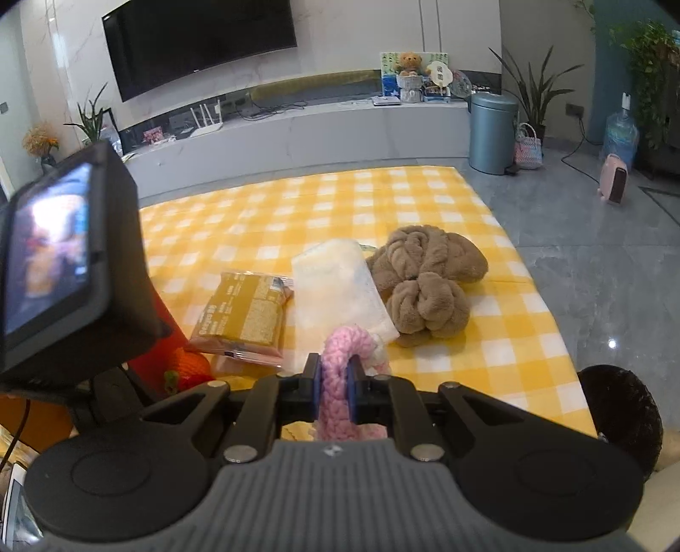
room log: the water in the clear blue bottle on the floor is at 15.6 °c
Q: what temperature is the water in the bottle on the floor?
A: 15.6 °c
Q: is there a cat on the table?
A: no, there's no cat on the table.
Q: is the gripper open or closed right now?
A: it's closed around a pink knitted thing.
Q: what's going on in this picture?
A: a gripper is holding something pink and knitted over a table with a checked cloth, a packaged item and a fluffy brown thing on it, in a room with a tv on the wall.
Q: Between the gold snack pack @ <246, 314> and the yellow checked cloth @ <340, 204>, which is at greater depth?
A: Given the gold snack pack @ <246, 314> and the yellow checked cloth @ <340, 204>, the farther one from the lens is the yellow checked cloth.
